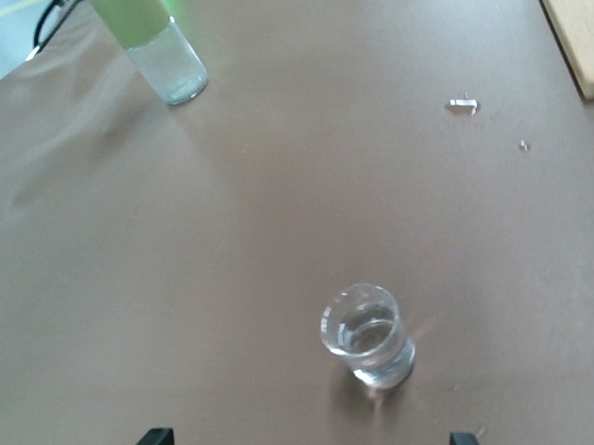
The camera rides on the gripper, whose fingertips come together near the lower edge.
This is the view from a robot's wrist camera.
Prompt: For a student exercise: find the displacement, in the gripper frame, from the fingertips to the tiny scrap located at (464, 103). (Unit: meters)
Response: Right 0.124 m, up 0.184 m, forward 0.302 m.

